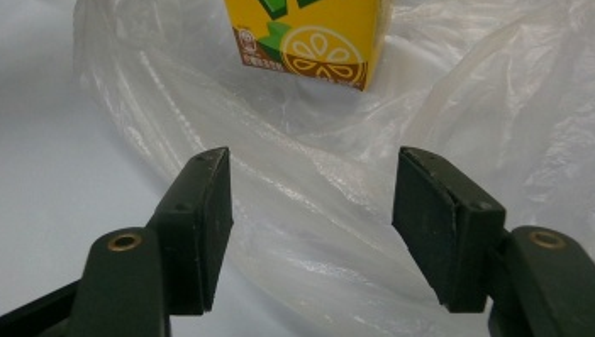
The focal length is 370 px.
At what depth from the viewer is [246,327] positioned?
0.484ft

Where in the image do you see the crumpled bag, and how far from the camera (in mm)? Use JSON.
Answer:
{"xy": [483, 88], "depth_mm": 158}

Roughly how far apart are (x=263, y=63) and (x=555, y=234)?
0.501 ft

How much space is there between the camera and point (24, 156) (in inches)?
9.10

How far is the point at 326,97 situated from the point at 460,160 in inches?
2.68

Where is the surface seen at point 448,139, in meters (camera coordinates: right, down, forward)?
(0.063, -0.012, 0.154)

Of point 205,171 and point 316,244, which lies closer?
point 205,171

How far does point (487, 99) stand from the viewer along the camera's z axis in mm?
156

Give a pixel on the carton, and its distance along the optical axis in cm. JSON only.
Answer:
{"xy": [307, 12], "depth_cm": 15.4}

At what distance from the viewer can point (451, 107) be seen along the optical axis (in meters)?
0.160

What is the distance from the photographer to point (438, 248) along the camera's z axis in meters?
0.080

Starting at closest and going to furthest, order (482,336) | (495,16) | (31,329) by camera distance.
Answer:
1. (31,329)
2. (482,336)
3. (495,16)

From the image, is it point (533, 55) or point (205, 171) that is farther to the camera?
point (533, 55)

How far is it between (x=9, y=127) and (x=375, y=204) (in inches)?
9.96

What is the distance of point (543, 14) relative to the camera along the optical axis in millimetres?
163

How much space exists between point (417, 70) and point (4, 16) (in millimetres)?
353

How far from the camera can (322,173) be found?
0.165 meters

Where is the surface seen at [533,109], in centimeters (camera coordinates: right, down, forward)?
(9.5, -2.4, 14.8)

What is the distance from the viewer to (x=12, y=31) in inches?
11.75
